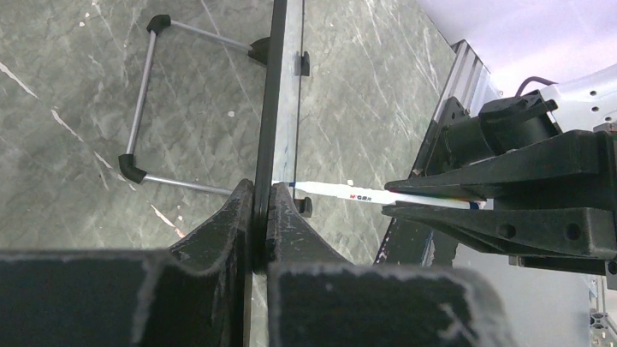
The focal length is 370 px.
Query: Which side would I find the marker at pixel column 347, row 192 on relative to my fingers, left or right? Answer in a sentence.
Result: For alignment with the marker at pixel column 347, row 192, the direction of travel is right.
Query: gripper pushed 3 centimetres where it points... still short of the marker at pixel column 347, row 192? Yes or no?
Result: Yes.
